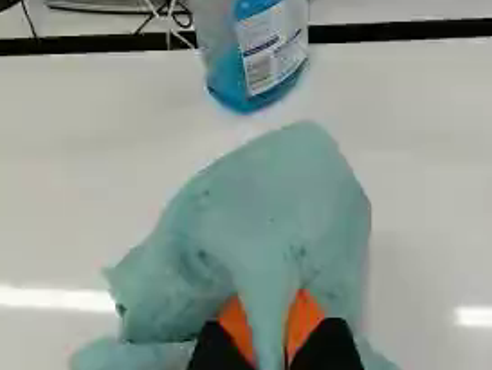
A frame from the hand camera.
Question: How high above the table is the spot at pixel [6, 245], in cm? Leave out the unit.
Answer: 0.0

